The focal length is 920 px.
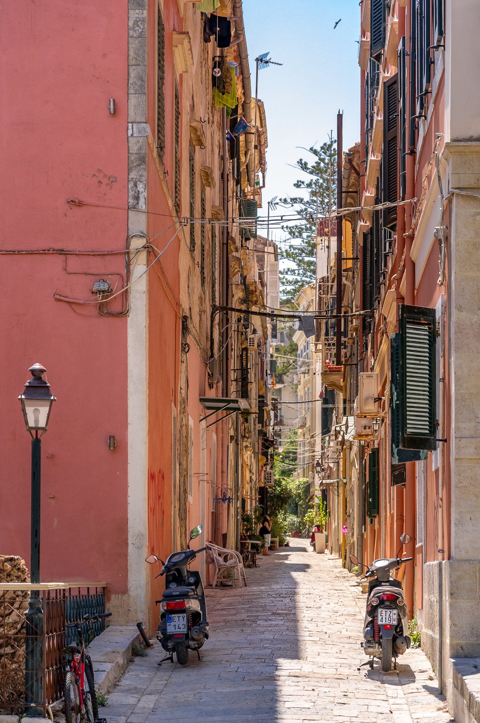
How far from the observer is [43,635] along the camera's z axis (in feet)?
21.6

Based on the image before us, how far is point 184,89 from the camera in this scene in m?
15.5

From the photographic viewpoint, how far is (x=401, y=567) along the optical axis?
43.1ft

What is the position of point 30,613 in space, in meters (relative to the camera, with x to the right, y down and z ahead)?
(-1.50, 1.80, 6.60)

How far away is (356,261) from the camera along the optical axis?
27516mm

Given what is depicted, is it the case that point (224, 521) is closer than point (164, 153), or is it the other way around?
point (164, 153)

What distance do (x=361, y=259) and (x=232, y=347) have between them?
6419 millimetres

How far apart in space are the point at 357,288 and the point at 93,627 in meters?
16.8

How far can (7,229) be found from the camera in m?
10.9

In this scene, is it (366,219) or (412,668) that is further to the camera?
(366,219)

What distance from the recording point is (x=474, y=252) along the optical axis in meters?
7.61

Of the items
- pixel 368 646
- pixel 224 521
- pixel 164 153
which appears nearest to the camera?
pixel 368 646

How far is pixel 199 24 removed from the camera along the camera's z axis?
1853 cm

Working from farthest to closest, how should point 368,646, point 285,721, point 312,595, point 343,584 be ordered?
point 343,584 → point 312,595 → point 368,646 → point 285,721

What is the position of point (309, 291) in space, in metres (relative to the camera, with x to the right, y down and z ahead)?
(5.13, -5.20, 68.31)

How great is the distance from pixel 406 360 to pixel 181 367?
22.5 feet

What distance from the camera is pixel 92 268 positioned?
10773 mm

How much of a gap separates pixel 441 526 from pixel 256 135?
103ft

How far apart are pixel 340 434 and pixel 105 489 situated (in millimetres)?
20968

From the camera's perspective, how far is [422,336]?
856cm

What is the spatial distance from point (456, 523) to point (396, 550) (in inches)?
233

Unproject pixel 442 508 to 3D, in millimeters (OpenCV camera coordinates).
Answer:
(1800, 1313, 8219)

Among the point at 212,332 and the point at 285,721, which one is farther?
the point at 212,332
